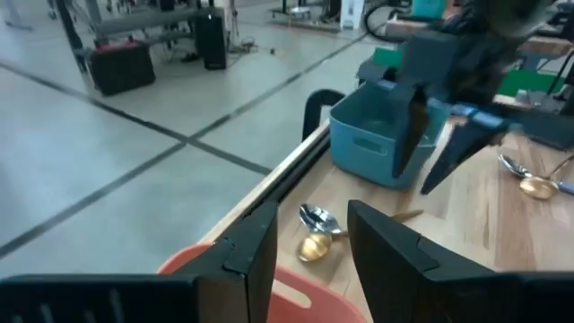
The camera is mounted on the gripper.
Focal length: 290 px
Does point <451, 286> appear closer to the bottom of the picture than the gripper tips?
yes

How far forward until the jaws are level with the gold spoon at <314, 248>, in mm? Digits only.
166

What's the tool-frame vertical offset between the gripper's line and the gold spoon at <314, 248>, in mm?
down 136

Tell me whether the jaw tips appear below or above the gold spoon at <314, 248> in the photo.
above

